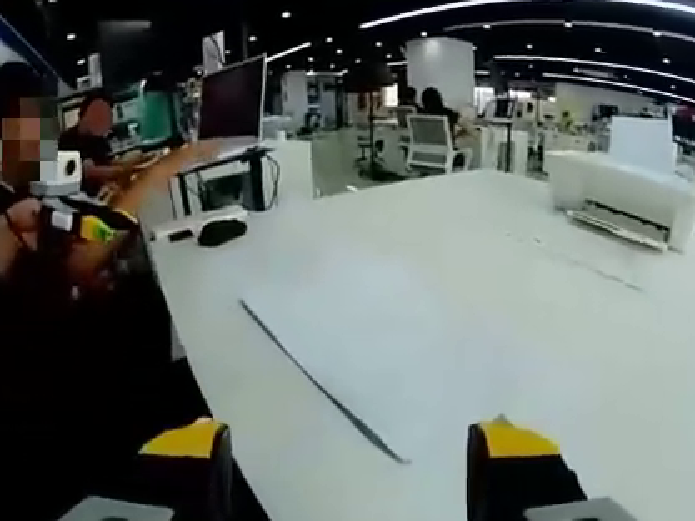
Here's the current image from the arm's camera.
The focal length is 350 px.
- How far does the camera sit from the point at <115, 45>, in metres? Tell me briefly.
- The z-distance from the camera to the point at <115, 45> is 1.166m.
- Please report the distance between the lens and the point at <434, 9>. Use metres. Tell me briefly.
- The range from the camera to the point at <434, 9> is 3.920m.
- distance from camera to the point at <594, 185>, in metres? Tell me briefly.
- In camera coordinates, the point at <594, 185> has a depth of 0.686m.
